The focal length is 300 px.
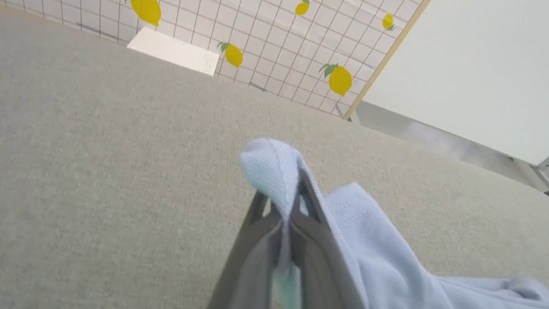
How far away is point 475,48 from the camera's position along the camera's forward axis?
106.7cm

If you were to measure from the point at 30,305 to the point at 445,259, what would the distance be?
1.167 feet

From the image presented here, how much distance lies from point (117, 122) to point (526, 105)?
1.574 meters

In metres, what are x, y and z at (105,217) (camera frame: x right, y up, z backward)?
(-0.122, -0.045, -0.212)

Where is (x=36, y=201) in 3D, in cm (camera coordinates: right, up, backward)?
(-16.5, -3.2, -20.2)

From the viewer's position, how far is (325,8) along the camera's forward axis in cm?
79.8

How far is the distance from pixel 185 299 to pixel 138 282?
3.3 centimetres

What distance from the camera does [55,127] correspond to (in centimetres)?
24.8

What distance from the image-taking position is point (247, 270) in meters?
0.066

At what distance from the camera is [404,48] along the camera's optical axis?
1061 mm

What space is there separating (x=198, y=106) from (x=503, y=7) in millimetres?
1147

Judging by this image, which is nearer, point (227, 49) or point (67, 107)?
point (67, 107)

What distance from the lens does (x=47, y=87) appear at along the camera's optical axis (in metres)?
0.277

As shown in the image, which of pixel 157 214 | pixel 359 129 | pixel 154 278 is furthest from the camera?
pixel 359 129

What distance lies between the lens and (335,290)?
0.061 metres

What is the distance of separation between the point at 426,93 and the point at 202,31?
2.946 feet

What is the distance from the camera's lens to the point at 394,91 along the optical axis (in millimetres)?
1191

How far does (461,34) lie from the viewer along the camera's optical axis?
3.386 ft

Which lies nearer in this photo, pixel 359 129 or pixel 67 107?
pixel 67 107

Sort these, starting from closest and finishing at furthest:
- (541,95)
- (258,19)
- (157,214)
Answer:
(157,214) → (258,19) → (541,95)

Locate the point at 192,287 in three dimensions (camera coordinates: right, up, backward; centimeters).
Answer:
(-5.6, -9.0, -20.1)

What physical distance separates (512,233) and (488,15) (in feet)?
2.977

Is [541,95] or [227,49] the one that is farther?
[541,95]
